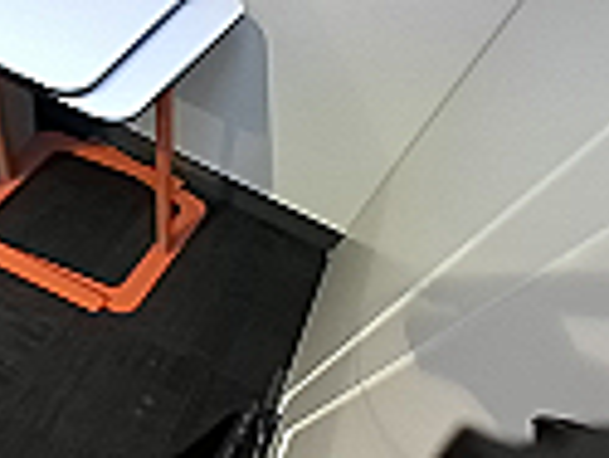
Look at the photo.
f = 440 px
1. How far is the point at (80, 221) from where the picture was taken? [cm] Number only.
115.2
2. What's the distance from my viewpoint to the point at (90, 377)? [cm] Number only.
96.1
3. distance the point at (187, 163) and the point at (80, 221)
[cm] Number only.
33.0
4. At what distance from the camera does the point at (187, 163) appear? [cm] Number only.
129.3
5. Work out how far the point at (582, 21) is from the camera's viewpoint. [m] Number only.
0.501
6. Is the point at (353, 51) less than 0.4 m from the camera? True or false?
false
